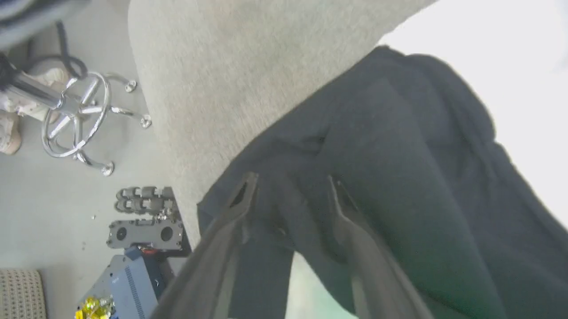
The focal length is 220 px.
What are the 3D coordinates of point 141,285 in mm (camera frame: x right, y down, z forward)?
(-316, 282, 472)

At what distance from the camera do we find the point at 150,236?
19.25 inches

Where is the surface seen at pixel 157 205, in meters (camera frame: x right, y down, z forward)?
(-0.288, 0.106, 0.493)

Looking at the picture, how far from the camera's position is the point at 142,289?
1.536 ft

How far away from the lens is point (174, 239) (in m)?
0.47

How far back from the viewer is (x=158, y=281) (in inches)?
18.58

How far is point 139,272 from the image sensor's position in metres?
0.48

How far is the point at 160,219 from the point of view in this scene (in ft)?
1.61

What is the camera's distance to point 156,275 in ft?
1.58

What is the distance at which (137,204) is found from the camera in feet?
1.66

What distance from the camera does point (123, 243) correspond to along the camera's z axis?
19.99 inches
